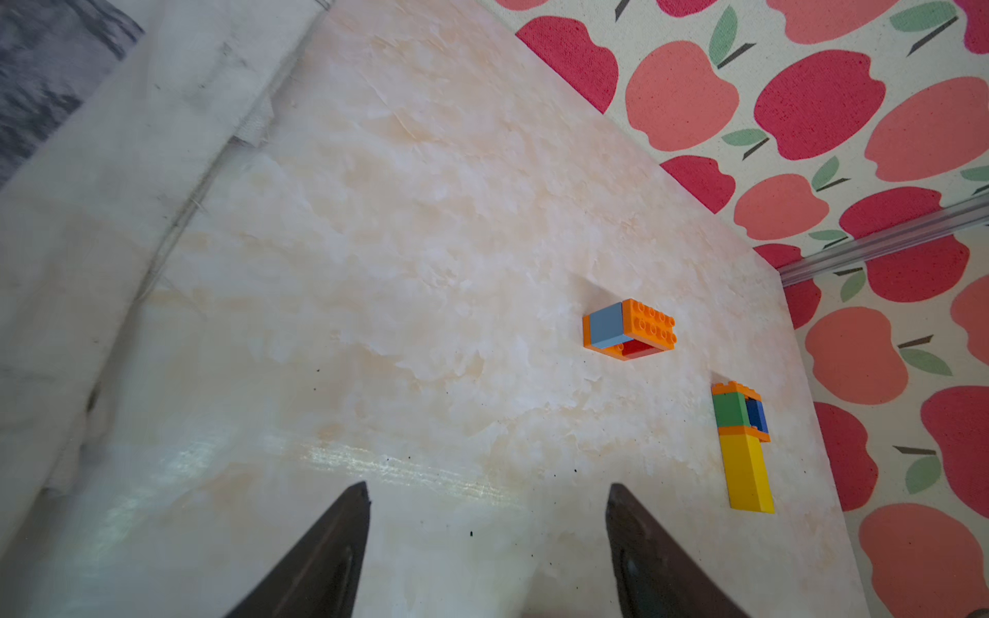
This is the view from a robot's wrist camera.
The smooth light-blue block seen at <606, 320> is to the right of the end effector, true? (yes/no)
yes
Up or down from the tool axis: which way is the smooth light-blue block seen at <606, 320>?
down
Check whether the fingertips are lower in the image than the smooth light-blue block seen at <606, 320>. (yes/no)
yes
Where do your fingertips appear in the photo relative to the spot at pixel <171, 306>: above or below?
below
